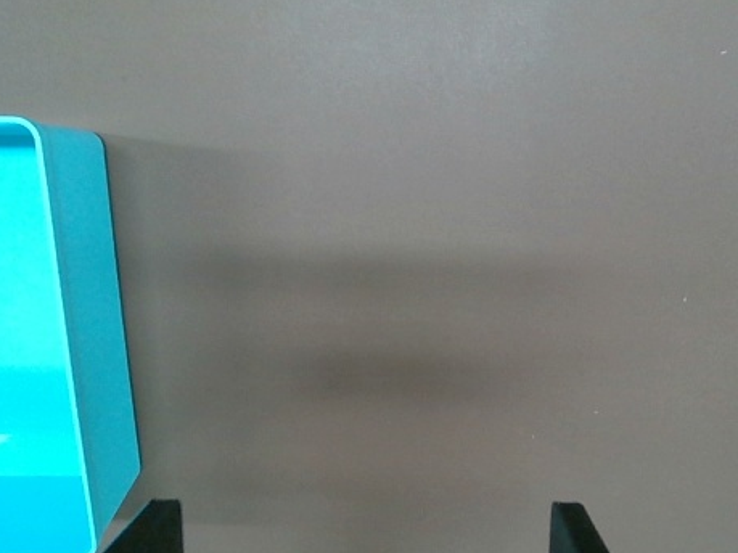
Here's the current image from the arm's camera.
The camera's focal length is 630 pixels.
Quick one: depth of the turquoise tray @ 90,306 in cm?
47.5 cm
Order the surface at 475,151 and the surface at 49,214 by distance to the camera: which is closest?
the surface at 49,214
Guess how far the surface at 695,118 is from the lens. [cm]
46.4 cm
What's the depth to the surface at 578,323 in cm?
51.1 cm
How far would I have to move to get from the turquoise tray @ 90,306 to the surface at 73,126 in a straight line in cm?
14.3 cm
